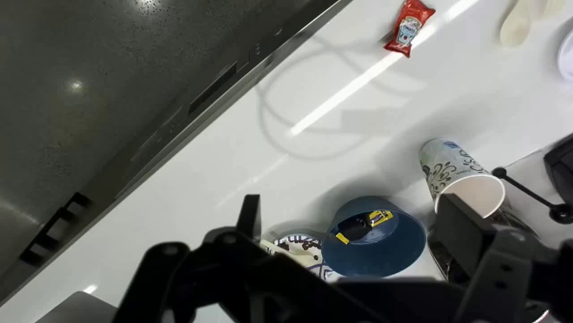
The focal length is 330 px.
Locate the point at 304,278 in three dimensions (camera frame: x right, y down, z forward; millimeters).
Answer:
(4, 31, 88)

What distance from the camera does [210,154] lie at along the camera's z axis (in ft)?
1.742

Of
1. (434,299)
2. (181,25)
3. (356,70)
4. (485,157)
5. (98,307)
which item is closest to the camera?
(434,299)

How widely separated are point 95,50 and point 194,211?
1193mm

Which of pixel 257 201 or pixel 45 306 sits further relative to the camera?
pixel 45 306

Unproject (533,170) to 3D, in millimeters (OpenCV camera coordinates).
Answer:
(407, 13, 545)

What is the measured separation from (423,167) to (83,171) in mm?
1827

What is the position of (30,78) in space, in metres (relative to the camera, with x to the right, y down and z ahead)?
(-1.162, -0.380, 1.485)

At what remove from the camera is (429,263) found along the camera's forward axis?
2.199ft

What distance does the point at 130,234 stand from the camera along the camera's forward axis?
633mm

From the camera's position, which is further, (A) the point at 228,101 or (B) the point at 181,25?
(B) the point at 181,25

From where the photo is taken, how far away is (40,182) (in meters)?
1.826

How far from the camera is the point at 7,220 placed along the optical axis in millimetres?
2002

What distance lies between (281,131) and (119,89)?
1293mm

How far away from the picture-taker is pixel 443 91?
46.9cm

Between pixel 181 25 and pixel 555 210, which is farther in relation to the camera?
pixel 181 25

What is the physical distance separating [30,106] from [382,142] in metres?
1.736

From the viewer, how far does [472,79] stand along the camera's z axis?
1.503 ft

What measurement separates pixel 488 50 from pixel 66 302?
95.2 centimetres

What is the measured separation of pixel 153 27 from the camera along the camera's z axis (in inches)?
53.41

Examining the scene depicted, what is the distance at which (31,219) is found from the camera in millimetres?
1990

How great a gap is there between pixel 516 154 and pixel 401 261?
0.257 metres

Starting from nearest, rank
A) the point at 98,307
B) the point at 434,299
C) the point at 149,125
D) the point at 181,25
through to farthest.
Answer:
1. the point at 434,299
2. the point at 98,307
3. the point at 181,25
4. the point at 149,125
